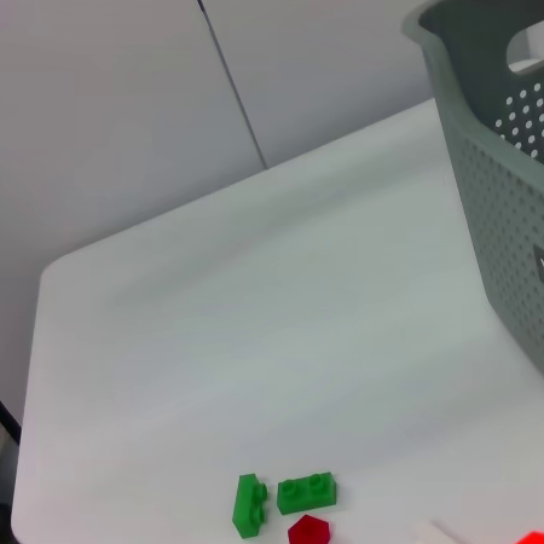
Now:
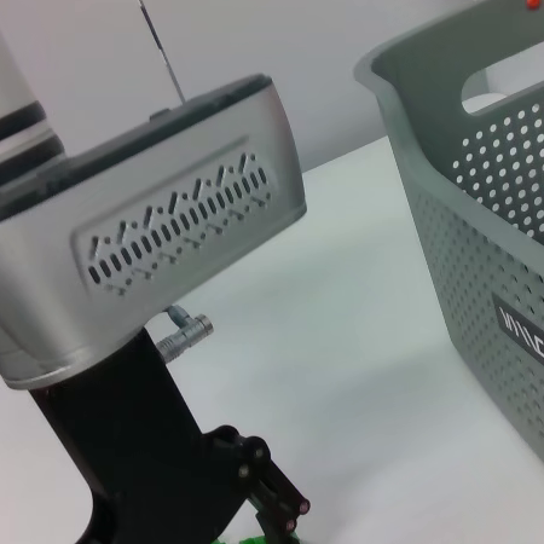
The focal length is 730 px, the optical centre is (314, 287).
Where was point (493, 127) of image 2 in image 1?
[537, 86]
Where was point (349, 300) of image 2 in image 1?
[386, 260]
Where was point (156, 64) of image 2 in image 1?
[198, 26]
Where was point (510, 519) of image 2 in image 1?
[543, 467]
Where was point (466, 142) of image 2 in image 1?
[509, 100]
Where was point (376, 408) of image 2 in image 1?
[412, 362]
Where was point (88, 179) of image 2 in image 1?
moved
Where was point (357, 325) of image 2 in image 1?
[393, 285]
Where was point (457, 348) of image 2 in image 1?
[494, 306]
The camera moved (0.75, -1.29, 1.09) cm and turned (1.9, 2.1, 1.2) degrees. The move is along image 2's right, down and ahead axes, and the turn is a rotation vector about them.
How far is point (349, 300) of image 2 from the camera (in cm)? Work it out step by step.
Match in image 1: (386, 260)
Lens distortion: small
Corrected for the turn = (386, 260) rotated by (-1.9, -2.1, -1.2) degrees = (359, 283)
Disparity in y = 283 - 300 = -17 px
Pixels from centre = 283 - 287 = -4 px
Depth = (focal length * move down - pixels from centre * move ahead) / disparity = (730 * (-1.29) - (-4) * 1.09) / (-17) = (-941.7 - (-4.36)) / (-17) = -937.34 / (-17) = 55.1 cm
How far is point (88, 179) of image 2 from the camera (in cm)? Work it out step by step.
Match in image 1: it moved, so can't triangulate
Depth by eye ≈ 22.2 cm
